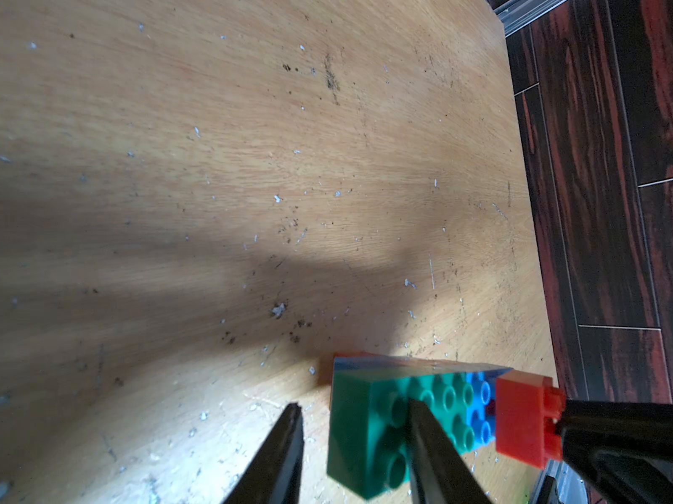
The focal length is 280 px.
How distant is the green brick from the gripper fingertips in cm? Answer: 1.6cm
